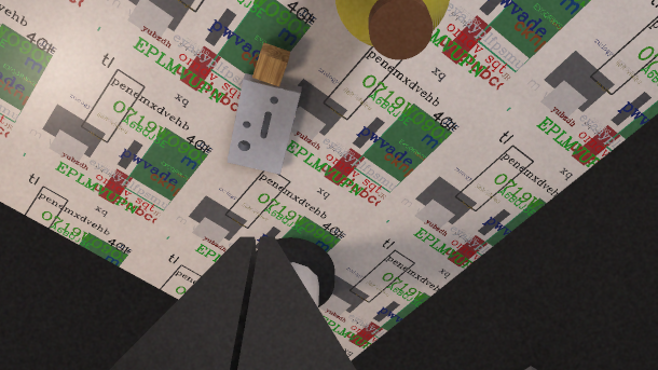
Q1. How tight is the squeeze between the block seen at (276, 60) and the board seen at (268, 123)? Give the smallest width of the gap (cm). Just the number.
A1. 0.6

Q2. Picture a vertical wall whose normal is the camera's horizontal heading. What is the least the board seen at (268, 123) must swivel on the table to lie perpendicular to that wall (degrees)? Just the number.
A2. 12

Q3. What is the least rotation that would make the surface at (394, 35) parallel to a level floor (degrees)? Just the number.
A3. 0

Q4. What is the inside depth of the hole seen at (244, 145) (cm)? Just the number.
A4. 1.0

